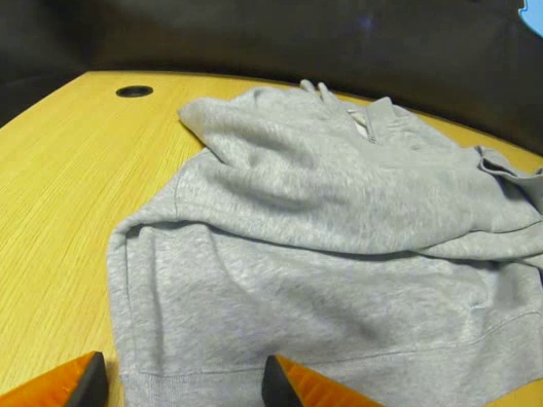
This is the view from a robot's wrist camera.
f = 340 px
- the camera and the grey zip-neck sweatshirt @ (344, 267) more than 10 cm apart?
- yes
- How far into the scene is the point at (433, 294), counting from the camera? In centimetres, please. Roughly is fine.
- 19 cm
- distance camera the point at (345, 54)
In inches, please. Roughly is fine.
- 20 in
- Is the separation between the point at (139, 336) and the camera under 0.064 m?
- no
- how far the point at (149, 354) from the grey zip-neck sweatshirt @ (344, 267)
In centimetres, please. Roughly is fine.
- 13 cm
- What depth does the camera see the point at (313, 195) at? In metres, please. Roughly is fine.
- 0.21 m
